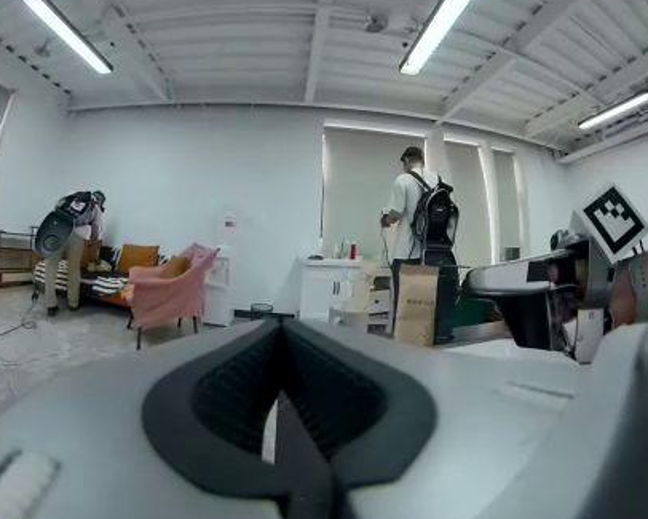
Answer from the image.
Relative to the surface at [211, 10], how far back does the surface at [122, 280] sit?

about 0.88 m

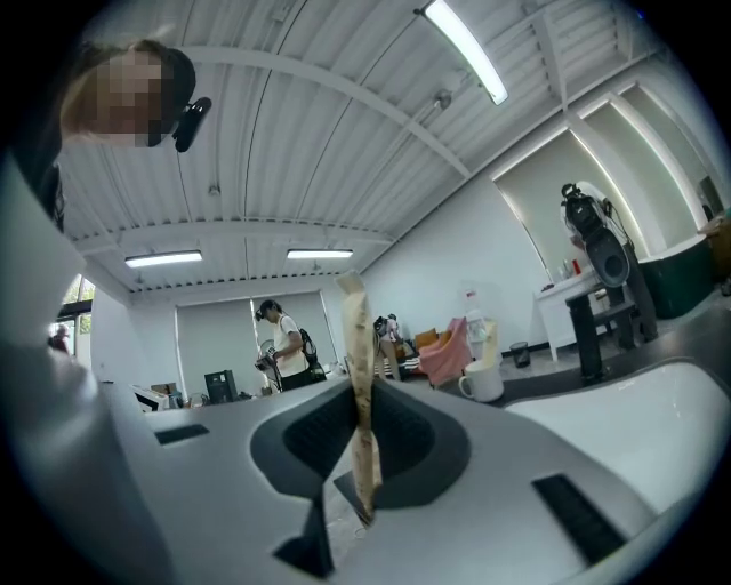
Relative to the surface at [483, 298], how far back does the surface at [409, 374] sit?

about 0.76 m

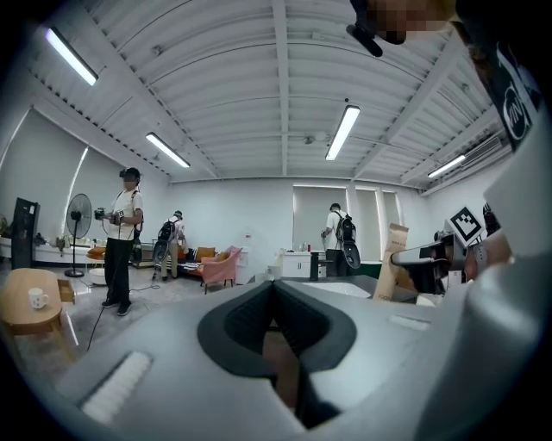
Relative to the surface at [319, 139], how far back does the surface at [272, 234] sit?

about 1.43 m

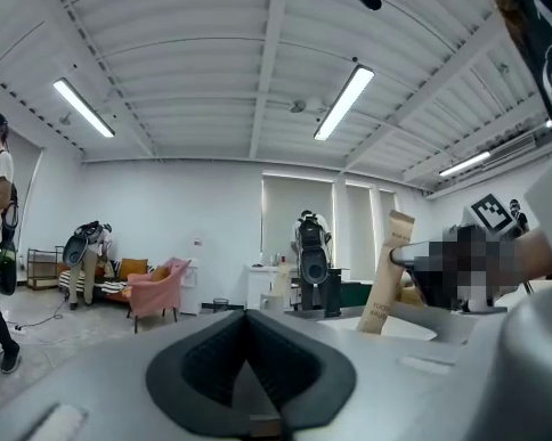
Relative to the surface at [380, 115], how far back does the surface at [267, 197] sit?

about 1.09 m

